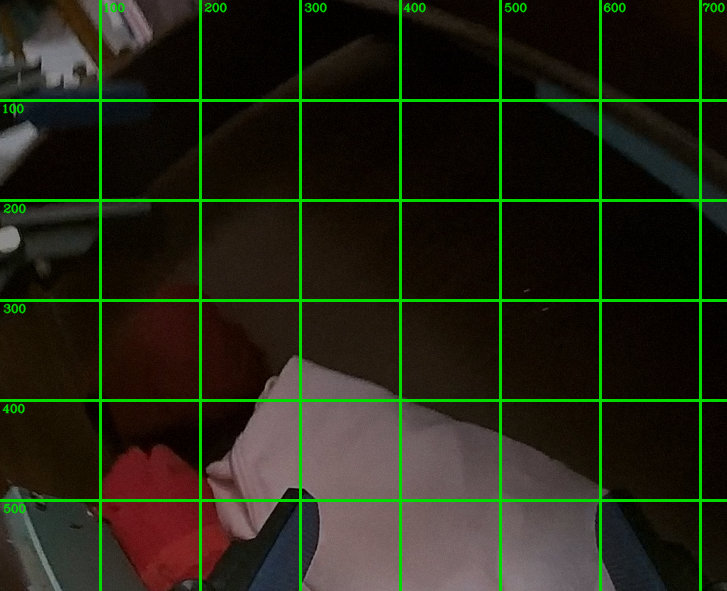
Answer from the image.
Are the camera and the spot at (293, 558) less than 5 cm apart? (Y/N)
N
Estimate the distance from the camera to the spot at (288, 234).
Around 21.7 cm.
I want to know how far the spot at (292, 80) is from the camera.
Around 27.9 cm.
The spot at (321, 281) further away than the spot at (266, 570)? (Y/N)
Y
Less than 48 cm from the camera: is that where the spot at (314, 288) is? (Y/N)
Y
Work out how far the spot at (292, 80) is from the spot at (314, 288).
That's roughly 15.7 cm.
